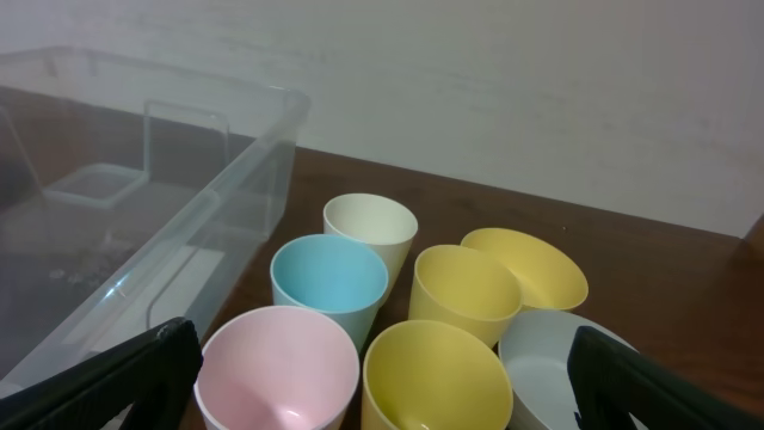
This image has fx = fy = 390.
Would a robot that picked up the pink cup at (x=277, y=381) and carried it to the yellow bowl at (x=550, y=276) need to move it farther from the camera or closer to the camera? farther
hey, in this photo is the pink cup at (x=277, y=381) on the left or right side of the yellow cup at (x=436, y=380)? left
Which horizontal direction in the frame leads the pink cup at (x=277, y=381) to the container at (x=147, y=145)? left
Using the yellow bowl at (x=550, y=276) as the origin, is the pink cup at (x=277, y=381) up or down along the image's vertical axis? down
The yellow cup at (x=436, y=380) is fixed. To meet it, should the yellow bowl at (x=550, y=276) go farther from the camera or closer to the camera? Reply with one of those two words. closer
